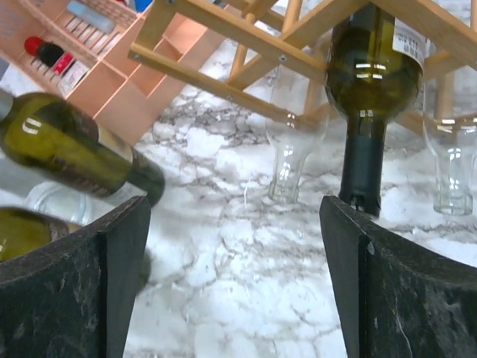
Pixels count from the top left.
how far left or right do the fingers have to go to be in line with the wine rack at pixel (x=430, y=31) right by 13.1 centimeters
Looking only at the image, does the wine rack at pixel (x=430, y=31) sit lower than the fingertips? no
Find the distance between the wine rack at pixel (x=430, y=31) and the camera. 25.1 centimeters
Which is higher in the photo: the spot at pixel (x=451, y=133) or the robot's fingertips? the spot at pixel (x=451, y=133)
